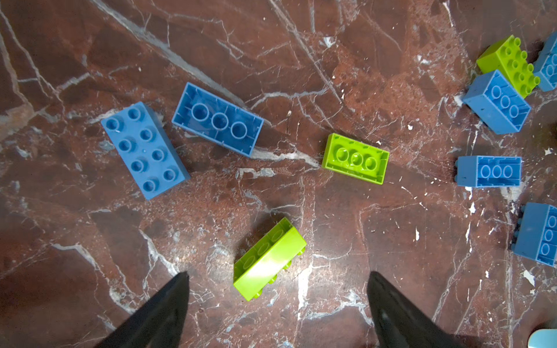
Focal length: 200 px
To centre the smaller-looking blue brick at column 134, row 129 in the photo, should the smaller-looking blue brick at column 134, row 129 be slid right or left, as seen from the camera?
right
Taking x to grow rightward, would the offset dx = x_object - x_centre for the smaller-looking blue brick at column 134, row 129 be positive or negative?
negative
